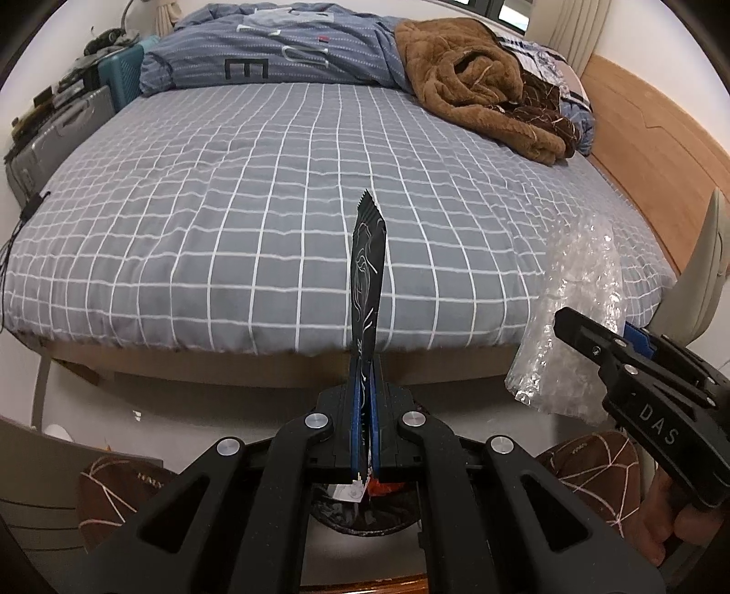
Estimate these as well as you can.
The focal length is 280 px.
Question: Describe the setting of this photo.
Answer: A bedroom

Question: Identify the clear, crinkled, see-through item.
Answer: It is a piece of clear plastic bubble wrap.

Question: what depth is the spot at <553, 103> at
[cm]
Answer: It's 73.0 cm away.

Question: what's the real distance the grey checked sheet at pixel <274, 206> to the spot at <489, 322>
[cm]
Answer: Roughly 30.3 cm in a straight line.

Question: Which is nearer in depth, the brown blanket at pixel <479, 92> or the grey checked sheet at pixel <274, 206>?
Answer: It looks like the grey checked sheet is nearer.

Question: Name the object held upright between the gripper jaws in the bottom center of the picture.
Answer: It is a long, thin black wrapper or packet with a jagged top edge.

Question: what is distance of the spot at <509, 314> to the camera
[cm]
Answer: Somewhere near 32.2 cm.

